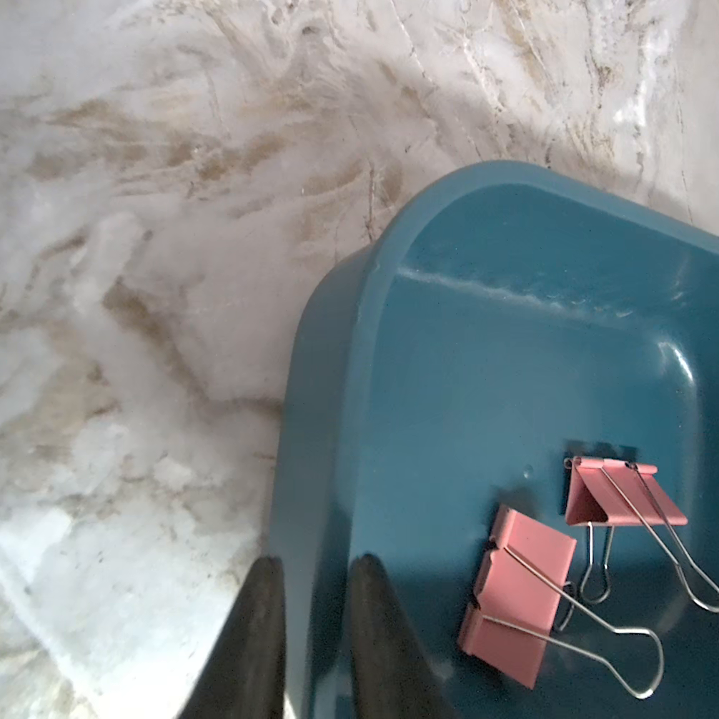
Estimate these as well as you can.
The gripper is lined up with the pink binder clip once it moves 73 mm right and 82 mm down.
